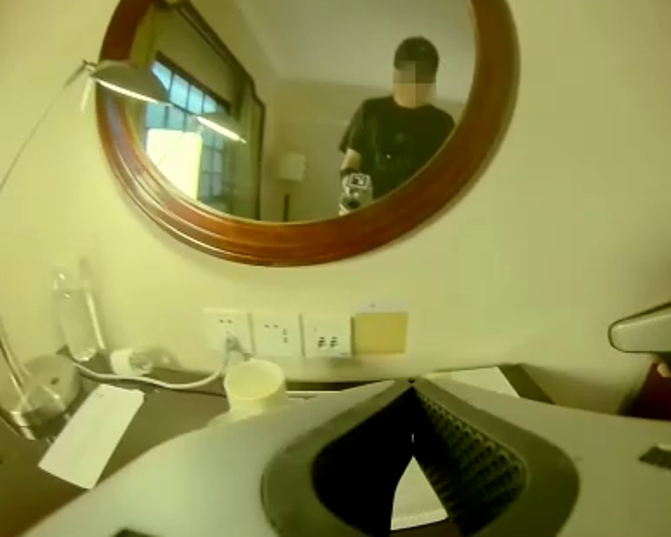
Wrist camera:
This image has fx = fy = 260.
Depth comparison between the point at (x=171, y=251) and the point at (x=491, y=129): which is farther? the point at (x=171, y=251)
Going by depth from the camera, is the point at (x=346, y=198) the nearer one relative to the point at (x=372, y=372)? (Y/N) Y
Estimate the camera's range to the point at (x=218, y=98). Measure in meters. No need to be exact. 0.40 metres
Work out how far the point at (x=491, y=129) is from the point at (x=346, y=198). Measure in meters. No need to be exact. 0.28 metres
